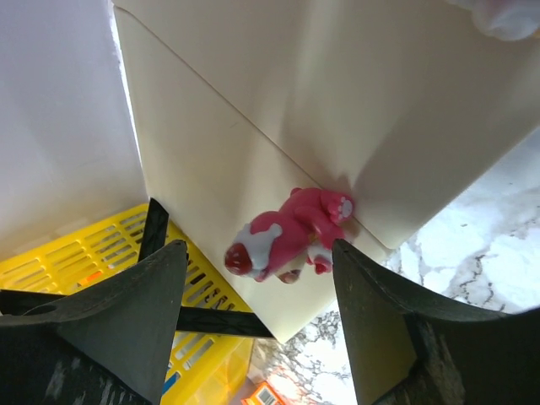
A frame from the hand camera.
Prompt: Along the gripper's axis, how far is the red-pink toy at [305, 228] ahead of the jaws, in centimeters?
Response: 0.9 centimeters

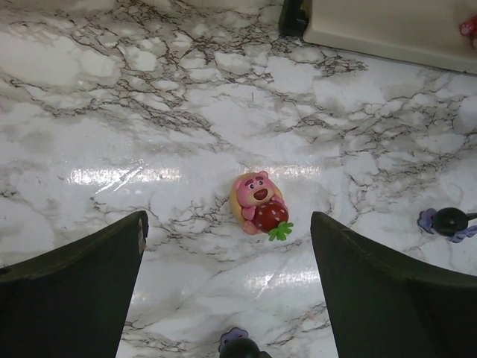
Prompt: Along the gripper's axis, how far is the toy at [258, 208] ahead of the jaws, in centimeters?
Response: 7.2 centimeters

